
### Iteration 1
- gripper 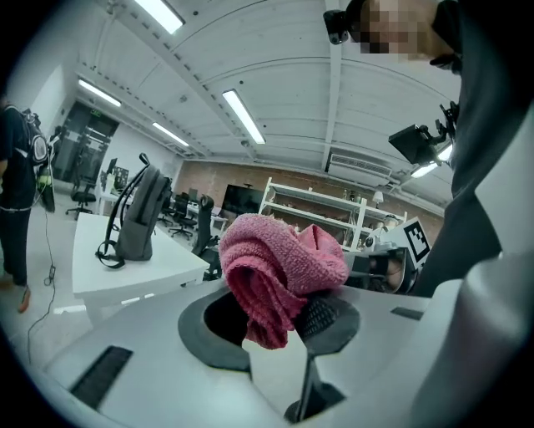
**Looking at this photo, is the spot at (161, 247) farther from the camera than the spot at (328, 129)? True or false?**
false

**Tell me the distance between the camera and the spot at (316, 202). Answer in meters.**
about 3.05 m


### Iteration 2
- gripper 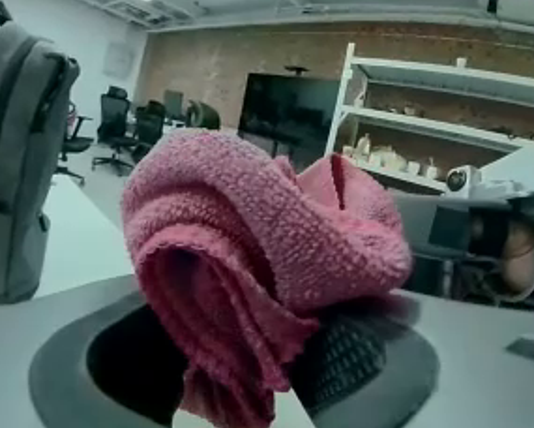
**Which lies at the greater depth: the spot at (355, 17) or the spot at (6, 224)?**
the spot at (355, 17)

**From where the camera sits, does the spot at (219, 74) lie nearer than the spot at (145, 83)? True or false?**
true


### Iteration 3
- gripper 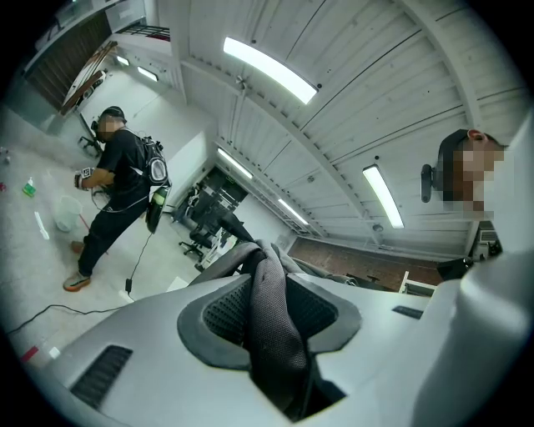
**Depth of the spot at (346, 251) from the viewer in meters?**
about 3.43 m

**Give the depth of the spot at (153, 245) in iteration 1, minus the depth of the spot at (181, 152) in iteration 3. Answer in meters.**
-1.84 m

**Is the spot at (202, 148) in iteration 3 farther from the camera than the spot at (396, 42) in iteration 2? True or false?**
true

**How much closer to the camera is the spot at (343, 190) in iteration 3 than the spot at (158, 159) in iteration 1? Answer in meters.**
1.67 m

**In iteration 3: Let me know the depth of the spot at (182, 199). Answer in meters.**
about 4.12 m

